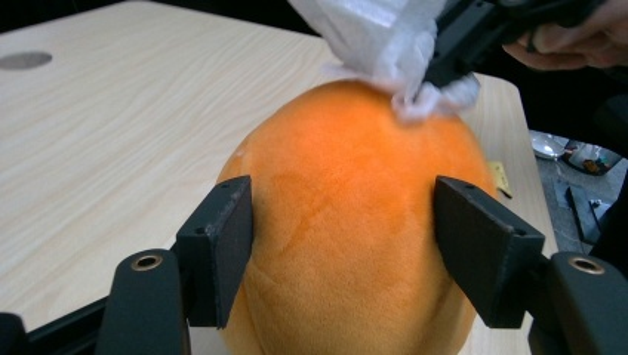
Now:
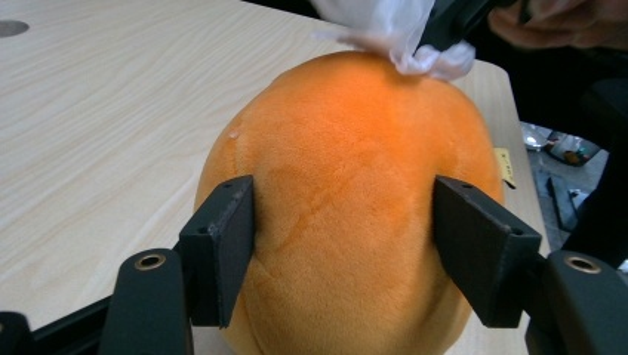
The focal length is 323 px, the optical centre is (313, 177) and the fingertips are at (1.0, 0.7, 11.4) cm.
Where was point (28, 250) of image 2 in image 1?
[46, 281]
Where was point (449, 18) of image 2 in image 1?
[450, 56]
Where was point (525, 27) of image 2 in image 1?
[537, 53]
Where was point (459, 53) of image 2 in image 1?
[462, 91]
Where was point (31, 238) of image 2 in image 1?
[49, 269]
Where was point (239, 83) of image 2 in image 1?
[249, 107]
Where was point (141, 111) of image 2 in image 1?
[155, 138]
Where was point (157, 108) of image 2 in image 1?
[170, 134]
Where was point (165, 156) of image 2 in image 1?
[177, 182]
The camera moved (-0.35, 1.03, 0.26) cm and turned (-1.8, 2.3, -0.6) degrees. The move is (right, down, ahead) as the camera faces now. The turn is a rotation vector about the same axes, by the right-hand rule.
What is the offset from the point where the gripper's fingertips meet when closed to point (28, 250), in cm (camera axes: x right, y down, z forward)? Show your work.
Same point in image 1: (46, 281)
Lens distortion: small
Corrected for the turn = (46, 281) rotated by (1.8, -2.3, 0.6) degrees = (25, 270)
Disparity in y = 270 − 250 = 20 px
Pixels from centre = 270 − 177 = 93 px
Depth = (focal length × move down − pixels from centre × move ahead) ÷ disparity = (323 × 1.03 − 93 × 0.26) ÷ 20 = (332.69 − 24.18) ÷ 20 = 308.51 ÷ 20 = 15.4 cm
Right of the camera ≈ -13.8 cm
Down from the camera ≈ 3.5 cm
From the fingertips = (right, down, depth) − fingertips = (-13.8, 3.5, 15.4) − (1.0, 0.7, 11.4) = (-14.8, 2.8, 4.0) cm
Between the fingers? no
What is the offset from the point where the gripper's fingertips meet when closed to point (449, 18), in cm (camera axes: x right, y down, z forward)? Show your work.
Same point in image 1: (450, 56)
Lens distortion: small
Corrected for the turn = (450, 56) rotated by (1.8, -2.3, 0.6) degrees = (438, 48)
Disparity in y = 48 − 18 = 30 px
Pixels from centre = 48 − 177 = -129 px
Depth = (focal length × move down − pixels from centre × move ahead) ÷ disparity = (323 × 1.03 − (-129) × 0.26) ÷ 30 = (332.69 − (-33.54)) ÷ 30 = 366.23 ÷ 30 = 12.2 cm
Right of the camera = (x − centre x) × depth ÷ focal length = (449 − 313) × 12.2 ÷ 323 = 5.1 cm
Down from the camera = (y − centre y) × depth ÷ focal length = (18 − 177) × 12.2 ÷ 323 = -6.0 cm
From the fingertips = (right, down, depth) − fingertips = (5.1, -6.0, 12.2) − (1.0, 0.7, 11.4) = (4.1, -6.7, 0.8) cm
Between the fingers? no
